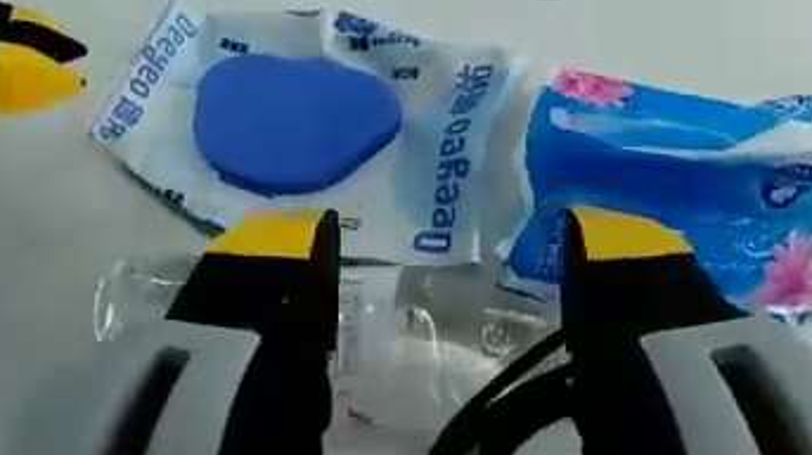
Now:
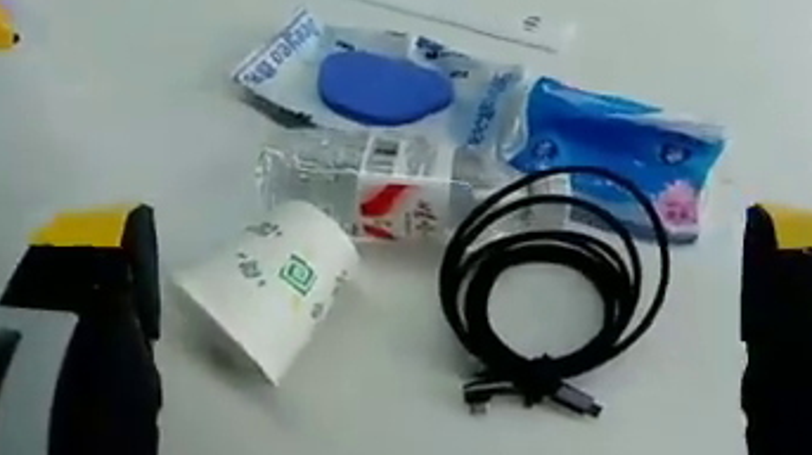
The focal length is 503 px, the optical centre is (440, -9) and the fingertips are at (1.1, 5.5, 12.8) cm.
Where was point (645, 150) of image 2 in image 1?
[735, 194]
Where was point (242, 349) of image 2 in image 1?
out of view
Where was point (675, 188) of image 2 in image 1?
[788, 248]
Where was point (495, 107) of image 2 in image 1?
[471, 148]
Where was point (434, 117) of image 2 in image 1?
[371, 163]
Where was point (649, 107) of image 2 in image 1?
[739, 120]
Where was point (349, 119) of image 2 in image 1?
[239, 191]
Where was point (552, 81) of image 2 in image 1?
[567, 99]
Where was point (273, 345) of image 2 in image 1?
out of view
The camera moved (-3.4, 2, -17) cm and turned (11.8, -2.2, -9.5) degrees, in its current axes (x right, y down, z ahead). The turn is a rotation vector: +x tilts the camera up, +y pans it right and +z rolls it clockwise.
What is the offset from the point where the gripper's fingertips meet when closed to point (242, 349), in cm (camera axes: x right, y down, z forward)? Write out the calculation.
Match in image 1: out of view, so can't triangulate
Estimated depth ≈ 16.3 cm
Right of the camera ≈ -8.5 cm
Down from the camera ≈ 15.4 cm
From the fingertips = (right, down, depth) - fingertips = (-8.5, 15.4, 16.3) - (1.1, 5.5, 12.8) = (-9.6, 9.9, 3.5) cm
Would closing now pinch that exact spot? no
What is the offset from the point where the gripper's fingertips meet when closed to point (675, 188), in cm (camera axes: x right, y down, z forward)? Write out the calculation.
Match in image 1: (788, 248)
Lens distortion: too large to triangulate
Estimated depth ≈ 28.2 cm
Right of the camera ≈ 15.2 cm
Down from the camera ≈ 12.8 cm
From the fingertips = (right, down, depth) - fingertips = (15.2, 12.8, 28.2) - (1.1, 5.5, 12.8) = (14.1, 7.3, 15.4) cm
Would closing now pinch that exact spot? no
